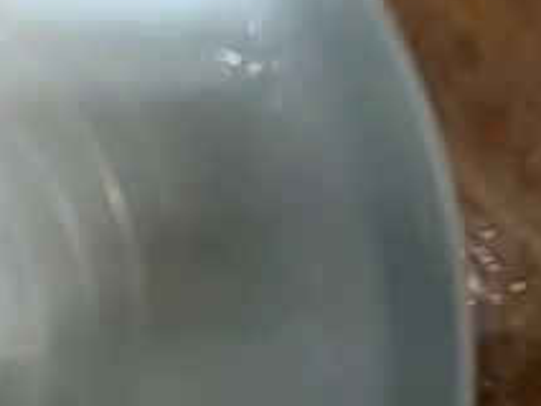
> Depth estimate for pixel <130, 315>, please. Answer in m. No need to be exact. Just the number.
0.14
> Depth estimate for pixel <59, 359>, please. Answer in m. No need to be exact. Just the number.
0.14
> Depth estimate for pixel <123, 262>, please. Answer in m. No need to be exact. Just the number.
0.14
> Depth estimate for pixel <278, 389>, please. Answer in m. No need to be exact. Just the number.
0.13
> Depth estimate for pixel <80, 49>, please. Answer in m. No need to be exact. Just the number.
0.14
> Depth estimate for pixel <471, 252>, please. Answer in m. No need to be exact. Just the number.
0.15
